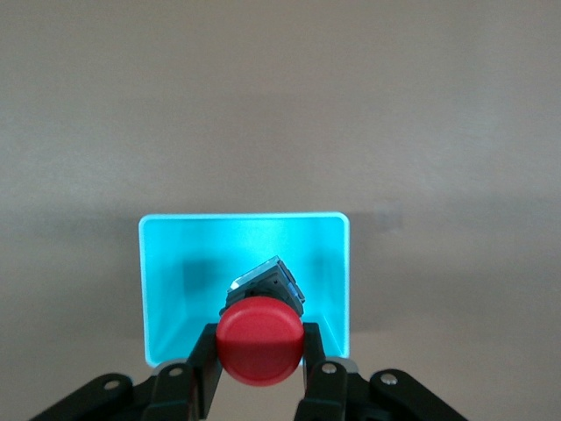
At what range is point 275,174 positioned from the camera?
11.89 inches

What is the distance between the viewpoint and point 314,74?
29.6 cm

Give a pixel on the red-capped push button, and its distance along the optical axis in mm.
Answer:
(261,341), 145 mm

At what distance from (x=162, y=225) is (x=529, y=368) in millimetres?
360

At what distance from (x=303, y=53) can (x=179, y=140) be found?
0.133 metres

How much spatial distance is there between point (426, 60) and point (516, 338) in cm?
27.0

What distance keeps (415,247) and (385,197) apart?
0.178ft

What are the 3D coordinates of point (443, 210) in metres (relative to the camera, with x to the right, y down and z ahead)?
(0.145, -0.003, 0.307)

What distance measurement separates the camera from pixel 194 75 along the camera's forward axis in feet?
0.965

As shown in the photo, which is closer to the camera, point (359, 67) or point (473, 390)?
point (359, 67)

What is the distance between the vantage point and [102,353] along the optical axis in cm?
31.1

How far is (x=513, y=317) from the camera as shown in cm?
31.6

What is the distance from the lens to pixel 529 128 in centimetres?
30.4

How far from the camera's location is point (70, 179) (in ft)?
0.979

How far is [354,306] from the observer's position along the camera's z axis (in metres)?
0.312

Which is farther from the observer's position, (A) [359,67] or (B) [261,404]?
(B) [261,404]

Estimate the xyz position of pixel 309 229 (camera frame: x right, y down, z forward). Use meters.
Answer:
(0.024, 0.013, 0.306)
